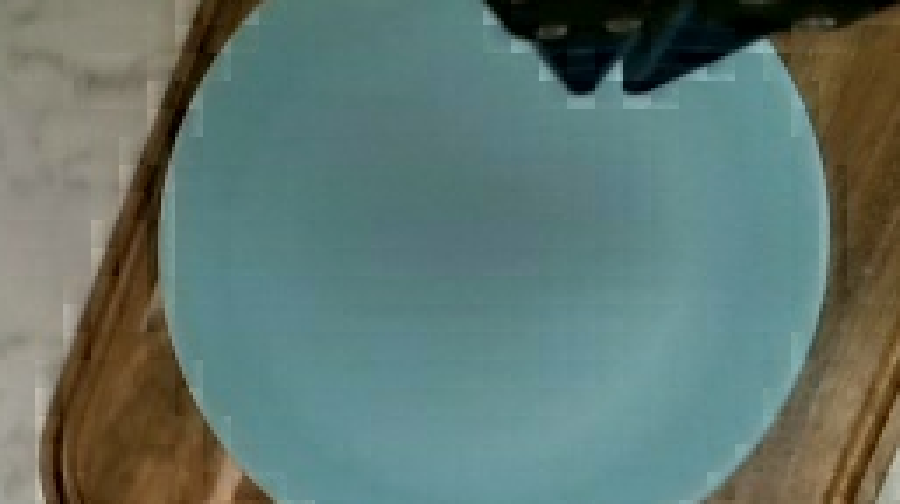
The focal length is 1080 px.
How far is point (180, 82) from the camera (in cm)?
46.4
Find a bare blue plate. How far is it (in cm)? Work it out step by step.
Location: (492, 264)
Edge pixels: (168, 185), (796, 370)
Size in pixels = √((796 − 168)² + (370 − 185)²) = 655 px
Actual size ≈ 25.1 cm
Distance = focal length × actual size / size in pixels = 1080 × 25.1 / 655 = 41.4 cm
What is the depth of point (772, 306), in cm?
39.3
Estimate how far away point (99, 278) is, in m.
0.467
